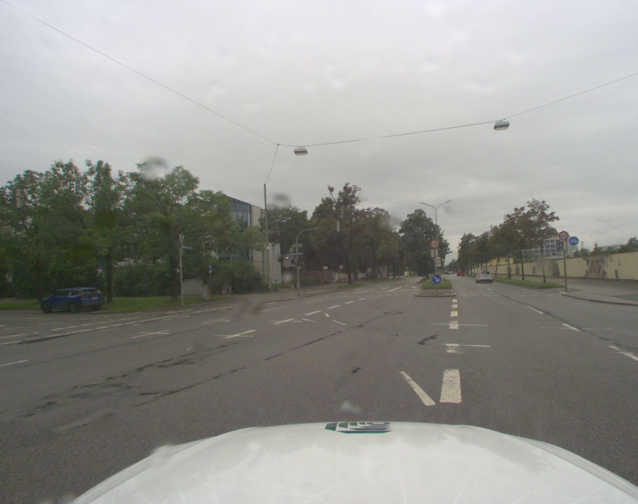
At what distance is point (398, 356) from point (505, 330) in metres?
4.16

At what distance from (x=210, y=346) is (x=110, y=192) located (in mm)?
24285

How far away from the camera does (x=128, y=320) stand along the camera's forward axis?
768 inches

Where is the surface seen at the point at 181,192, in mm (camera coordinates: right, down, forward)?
(-9425, -4012, 28804)

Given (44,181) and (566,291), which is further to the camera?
(44,181)

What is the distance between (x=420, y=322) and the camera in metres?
11.8

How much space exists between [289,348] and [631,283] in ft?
91.5

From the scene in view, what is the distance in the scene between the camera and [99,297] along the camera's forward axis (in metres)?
28.7

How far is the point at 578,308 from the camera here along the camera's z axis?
14.5 metres

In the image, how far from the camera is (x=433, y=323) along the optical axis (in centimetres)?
1141

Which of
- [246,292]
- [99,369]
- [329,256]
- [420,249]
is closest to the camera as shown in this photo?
[99,369]

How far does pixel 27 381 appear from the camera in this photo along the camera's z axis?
7099mm

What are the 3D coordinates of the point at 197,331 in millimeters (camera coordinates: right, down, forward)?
(-3755, 2493, 12732)

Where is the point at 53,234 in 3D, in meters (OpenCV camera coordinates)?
(-18.61, -1.13, 30.01)

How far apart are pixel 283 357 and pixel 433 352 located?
2816 millimetres

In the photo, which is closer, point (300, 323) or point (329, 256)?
point (300, 323)

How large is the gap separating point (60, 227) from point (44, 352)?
23.1 meters

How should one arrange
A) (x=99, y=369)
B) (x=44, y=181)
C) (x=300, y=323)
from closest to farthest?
(x=99, y=369), (x=300, y=323), (x=44, y=181)

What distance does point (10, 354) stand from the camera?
35.7 ft

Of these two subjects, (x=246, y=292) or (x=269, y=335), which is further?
(x=246, y=292)

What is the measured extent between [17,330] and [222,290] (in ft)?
78.9

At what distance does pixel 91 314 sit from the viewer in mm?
26619

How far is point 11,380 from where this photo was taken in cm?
727
